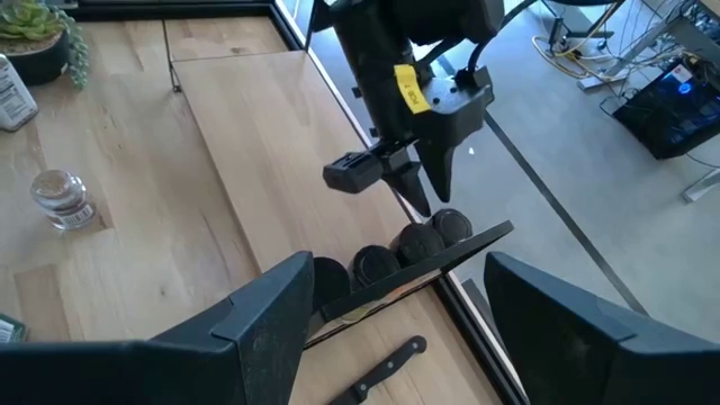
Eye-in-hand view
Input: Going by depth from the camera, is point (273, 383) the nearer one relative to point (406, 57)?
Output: Yes.
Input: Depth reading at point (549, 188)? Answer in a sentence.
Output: It's 194 centimetres away.
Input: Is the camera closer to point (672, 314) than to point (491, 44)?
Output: Yes.
